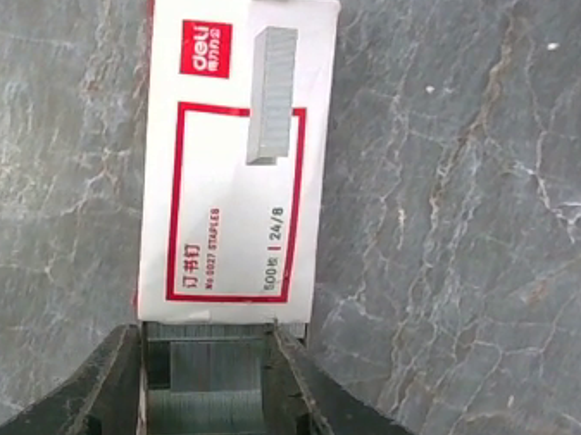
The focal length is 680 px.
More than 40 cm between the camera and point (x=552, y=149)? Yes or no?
No

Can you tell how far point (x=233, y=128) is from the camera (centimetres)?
13.4 cm

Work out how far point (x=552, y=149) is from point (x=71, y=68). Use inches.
4.4 in

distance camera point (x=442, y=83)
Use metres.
0.158 m

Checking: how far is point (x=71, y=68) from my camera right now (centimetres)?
14.2 cm

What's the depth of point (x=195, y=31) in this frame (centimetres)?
12.8 cm

